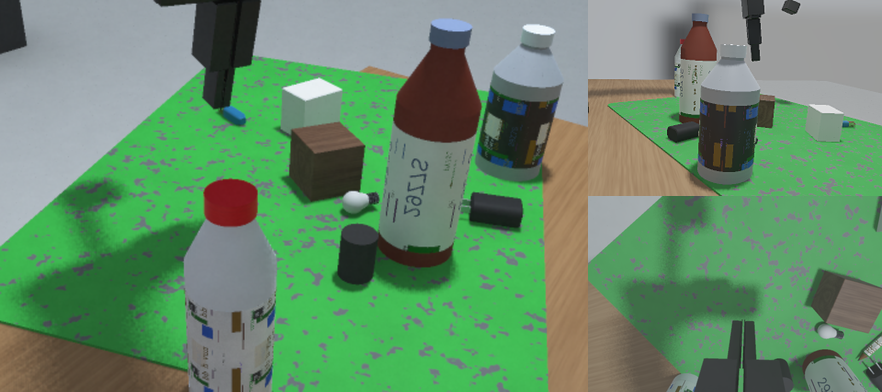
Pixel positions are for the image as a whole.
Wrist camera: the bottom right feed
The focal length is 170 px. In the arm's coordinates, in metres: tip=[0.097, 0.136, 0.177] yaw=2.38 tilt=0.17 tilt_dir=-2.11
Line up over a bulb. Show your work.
Bulb: at (830, 332)
Spot straight below the gripper: (747, 288)
Error right in the image ≈ 0.117 m
Error up in the image ≈ -0.052 m
Image right, in the arm's axes = (cos(yaw), sin(yaw)) = (cos(2.38), sin(2.38)) = (-0.724, 0.690)
Image up, in the arm's axes = (-sin(yaw), cos(yaw)) = (-0.690, -0.724)
Move = error right * image right + error up * image up = 0.117 * (-0.724, 0.690) + (-0.052) * (-0.690, -0.724) = (-0.049, 0.118) m
Goal = tip + move = (0.097, 0.136) + (-0.049, 0.118) = (0.048, 0.254) m
Distance to move = sqrt((-0.049)^2 + 0.118^2) = 0.128 m
Lined up before moving (within 0.02 m)? 0.128 >= 0.02, so no
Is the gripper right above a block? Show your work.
Block: at (849, 302)
Spot straight below the gripper: (747, 288)
Error right in the image ≈ 0.113 m
Error up in the image ≈ 0.005 m (measured in the arm's xy plane; from this camera angle, the point appears below the landing spot)
Image right, in the arm's axes = (cos(yaw), sin(yaw)) = (cos(2.38), sin(2.38)) = (-0.724, 0.690)
Image up, in the arm's axes = (-sin(yaw), cos(yaw)) = (-0.690, -0.724)
Move = error right * image right + error up * image up = 0.113 * (-0.724, 0.690) + 0.005 * (-0.690, -0.724) = (-0.085, 0.074) m
Goal = tip + move = (0.097, 0.136) + (-0.085, 0.074) = (0.012, 0.210) m
Distance to move = sqrt((-0.085)^2 + 0.074^2) = 0.113 m
Lined up (within 0.02 m)? 0.113 >= 0.02, so no
